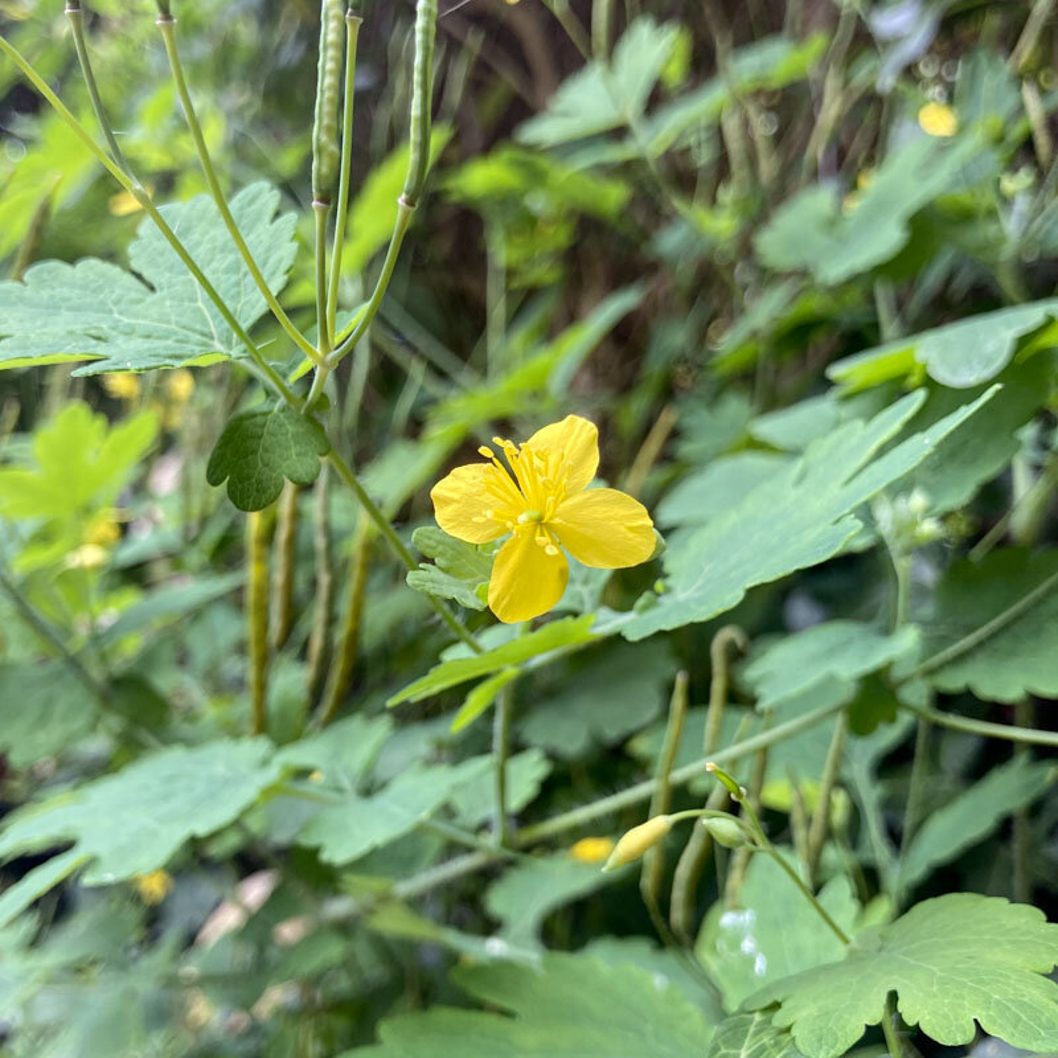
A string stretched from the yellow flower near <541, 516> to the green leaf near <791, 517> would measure 30 millimeters.
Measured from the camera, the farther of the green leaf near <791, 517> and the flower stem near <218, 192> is the green leaf.
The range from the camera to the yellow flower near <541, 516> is 147 millimeters.
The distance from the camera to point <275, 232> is 156 millimeters.
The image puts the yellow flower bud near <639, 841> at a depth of 146 millimeters.
